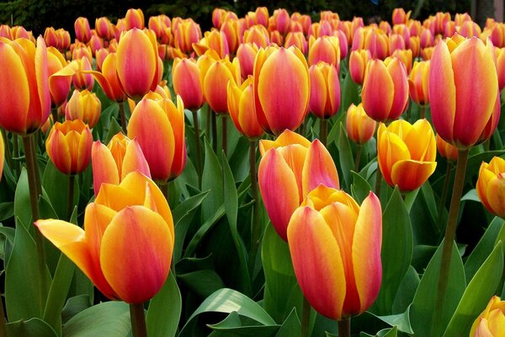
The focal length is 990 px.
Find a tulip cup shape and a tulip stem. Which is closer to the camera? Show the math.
Tulip cup shape: at (119, 240), depth ≈ 46.4 cm
Tulip stem: at (36, 214), depth ≈ 63.9 cm
Comparison: 46.4 < 63.9
Closer to the camera: tulip cup shape
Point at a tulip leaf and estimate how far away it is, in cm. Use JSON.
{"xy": [233, 225], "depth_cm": 74.4}
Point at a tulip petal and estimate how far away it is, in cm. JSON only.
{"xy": [368, 250], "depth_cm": 47.7}
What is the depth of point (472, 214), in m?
0.98
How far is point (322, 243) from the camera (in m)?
0.47
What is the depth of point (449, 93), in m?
0.57
